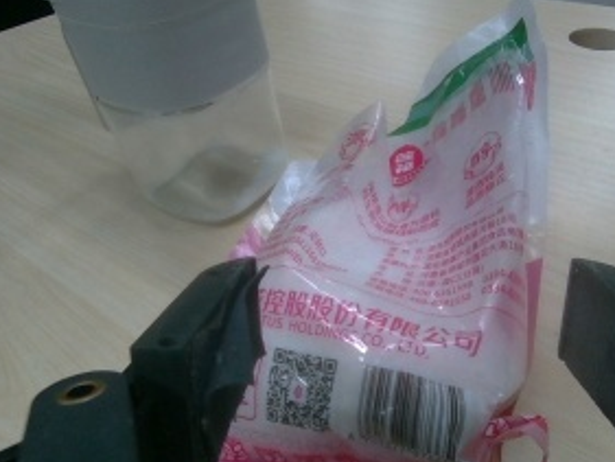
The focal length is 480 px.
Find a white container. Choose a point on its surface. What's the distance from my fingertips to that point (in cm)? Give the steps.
Where the fingertips would meet: pixel (404, 281), depth ≈ 11.2 cm
White container: pixel (169, 51), depth ≈ 18.5 cm
Forward = object depth - fingertip depth = 18.5 - 11.2 = 7.3 cm
Right of the fingertips ≈ -8.6 cm
Down from the fingertips ≈ -8.5 cm
Straight-line distance = √(forward² + right² + down²) = √(7.3² + (-8.6)² + (-8.5)²) = 14.1 cm
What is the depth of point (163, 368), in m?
0.066
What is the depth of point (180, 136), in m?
0.214
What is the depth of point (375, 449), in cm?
12.4
